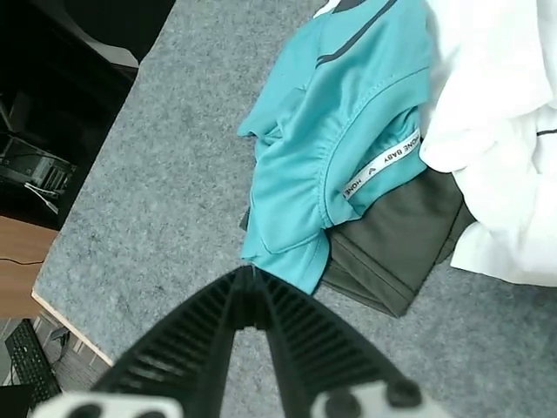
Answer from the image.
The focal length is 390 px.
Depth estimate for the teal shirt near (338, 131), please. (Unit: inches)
10
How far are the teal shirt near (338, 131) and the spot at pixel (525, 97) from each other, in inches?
4
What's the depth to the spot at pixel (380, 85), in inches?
10
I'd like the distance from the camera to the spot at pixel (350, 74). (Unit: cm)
25
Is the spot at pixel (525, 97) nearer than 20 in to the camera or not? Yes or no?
yes
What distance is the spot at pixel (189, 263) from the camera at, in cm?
35
